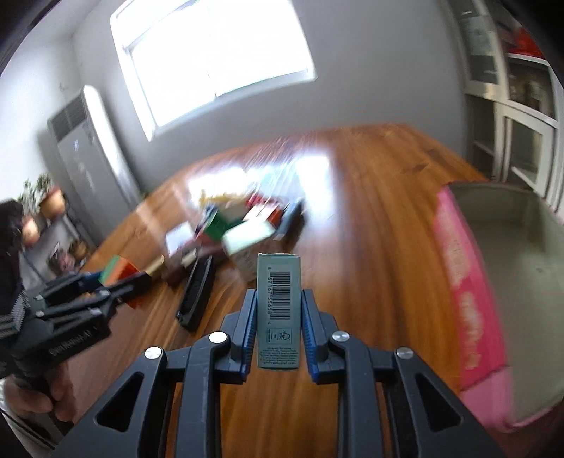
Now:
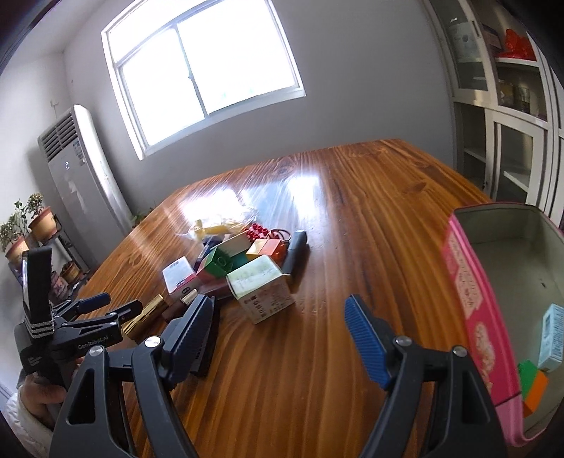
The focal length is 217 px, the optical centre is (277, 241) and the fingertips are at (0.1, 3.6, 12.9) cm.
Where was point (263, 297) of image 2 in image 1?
[255, 254]
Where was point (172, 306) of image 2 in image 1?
[170, 268]
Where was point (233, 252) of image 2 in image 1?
[231, 216]
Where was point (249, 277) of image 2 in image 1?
[242, 237]
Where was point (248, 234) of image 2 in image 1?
[248, 201]
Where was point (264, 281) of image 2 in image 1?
[255, 240]
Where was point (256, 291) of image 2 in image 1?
[247, 249]
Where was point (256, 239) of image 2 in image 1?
[254, 205]
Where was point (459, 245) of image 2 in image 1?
[450, 215]
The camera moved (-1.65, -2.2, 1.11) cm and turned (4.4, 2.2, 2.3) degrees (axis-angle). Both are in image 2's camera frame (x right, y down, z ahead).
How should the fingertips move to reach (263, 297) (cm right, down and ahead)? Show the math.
Match in image 1: (255, 254)
Lens distortion: small
With the camera's turn undone = (255, 254) rotated by (-4.4, -2.2, -2.3) degrees = (247, 272)
Shift in y = 272 - 297 = -25 px
Pixels from centre = 272 - 241 = 31 px
Depth = (focal length * move down - pixels from centre * move ahead) / shift = (217 * (-2.2) - 31 * 1.11) / (-25) = (-477.4 - 34.41) / (-25) = -511.81 / (-25) = 20.5 cm
Right of the camera ≈ -1.4 cm
Down from the camera ≈ 5.4 cm
Offset = (right, down, depth) - fingertips = (-1.4, 5.4, 20.5) - (0.1, 3.6, 12.9) = (-1.5, 1.8, 7.6) cm
Between the fingers? no
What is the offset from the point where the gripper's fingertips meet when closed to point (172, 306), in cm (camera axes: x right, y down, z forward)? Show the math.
Match in image 1: (170, 268)
Lens distortion: too large to triangulate
Depth by eye ≈ 24.3 cm
Right of the camera ≈ -13.4 cm
Down from the camera ≈ 8.3 cm
Offset = (right, down, depth) - fingertips = (-13.4, 8.3, 24.3) - (0.1, 3.6, 12.9) = (-13.5, 4.7, 11.4) cm
Between the fingers? no
